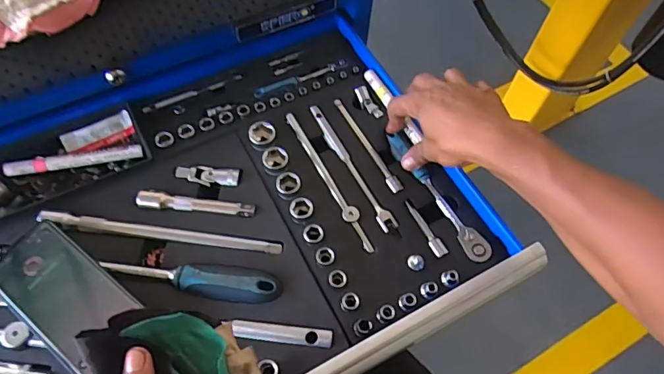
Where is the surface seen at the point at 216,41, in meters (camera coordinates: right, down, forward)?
(-0.131, -0.165, 0.542)

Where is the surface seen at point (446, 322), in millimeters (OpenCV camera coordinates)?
(106, 126, 446)

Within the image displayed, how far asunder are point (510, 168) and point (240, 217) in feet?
0.891

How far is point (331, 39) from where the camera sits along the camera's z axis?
60.7 centimetres

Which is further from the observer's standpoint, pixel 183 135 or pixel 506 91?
pixel 506 91

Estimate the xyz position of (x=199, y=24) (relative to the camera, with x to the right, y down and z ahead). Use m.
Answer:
(-0.145, -0.178, 0.524)

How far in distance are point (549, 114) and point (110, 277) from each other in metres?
1.370

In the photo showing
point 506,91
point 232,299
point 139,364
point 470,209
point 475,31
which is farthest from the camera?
point 475,31

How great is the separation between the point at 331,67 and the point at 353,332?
32.1cm

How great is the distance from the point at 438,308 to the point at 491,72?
53.18 inches

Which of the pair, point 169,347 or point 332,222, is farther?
point 332,222

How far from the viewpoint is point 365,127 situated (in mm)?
566

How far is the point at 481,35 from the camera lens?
159.3 centimetres

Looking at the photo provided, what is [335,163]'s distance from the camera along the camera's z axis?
542 millimetres

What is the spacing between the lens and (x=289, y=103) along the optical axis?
1.877ft

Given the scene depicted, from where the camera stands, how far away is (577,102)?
1.482 m

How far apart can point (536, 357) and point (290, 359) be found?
3.200ft

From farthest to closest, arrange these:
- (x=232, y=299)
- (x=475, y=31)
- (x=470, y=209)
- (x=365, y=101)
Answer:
(x=475, y=31), (x=365, y=101), (x=470, y=209), (x=232, y=299)

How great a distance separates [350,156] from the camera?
21.54 inches

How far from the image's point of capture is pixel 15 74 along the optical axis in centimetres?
49.0

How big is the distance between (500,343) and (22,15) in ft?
3.904

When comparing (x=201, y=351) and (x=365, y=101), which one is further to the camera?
(x=365, y=101)

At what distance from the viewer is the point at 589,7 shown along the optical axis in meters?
1.066
